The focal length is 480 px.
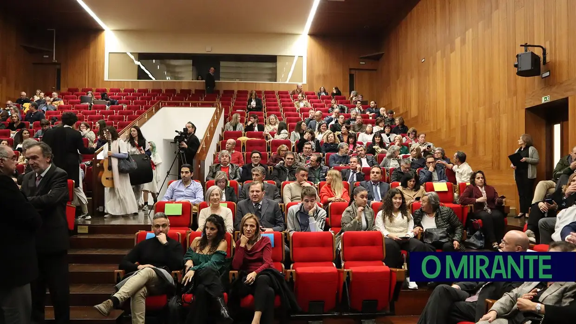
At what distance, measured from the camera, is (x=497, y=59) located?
7.12m

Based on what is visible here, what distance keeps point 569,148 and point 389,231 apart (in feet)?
9.59

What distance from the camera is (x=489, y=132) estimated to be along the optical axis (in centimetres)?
726

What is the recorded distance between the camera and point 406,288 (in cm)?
378

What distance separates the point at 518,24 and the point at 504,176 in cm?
213

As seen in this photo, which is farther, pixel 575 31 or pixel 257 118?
pixel 257 118

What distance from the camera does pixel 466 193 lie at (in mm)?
4941

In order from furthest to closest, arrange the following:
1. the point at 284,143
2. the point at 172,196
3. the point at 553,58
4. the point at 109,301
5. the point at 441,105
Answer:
the point at 441,105 → the point at 284,143 → the point at 553,58 → the point at 172,196 → the point at 109,301

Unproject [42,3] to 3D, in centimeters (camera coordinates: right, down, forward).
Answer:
(-600, -387, 1166)

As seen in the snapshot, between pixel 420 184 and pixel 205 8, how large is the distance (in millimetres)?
8326

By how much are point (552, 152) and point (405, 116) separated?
5.01m

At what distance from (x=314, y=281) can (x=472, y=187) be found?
2388mm

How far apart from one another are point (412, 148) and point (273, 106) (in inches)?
198

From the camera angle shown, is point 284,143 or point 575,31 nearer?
point 575,31

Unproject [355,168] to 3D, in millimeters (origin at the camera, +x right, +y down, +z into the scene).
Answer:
(828, 83, 5836)

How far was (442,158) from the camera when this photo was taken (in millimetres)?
6527

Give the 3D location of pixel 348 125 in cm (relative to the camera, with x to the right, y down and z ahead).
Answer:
(101, -61, 803)

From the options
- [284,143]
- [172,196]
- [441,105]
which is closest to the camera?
[172,196]

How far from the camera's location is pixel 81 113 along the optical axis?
10.4 metres

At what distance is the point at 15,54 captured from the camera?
12.7 meters

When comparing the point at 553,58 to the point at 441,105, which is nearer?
the point at 553,58

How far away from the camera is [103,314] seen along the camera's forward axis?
9.73 ft

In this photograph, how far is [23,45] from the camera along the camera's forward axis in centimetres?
1288
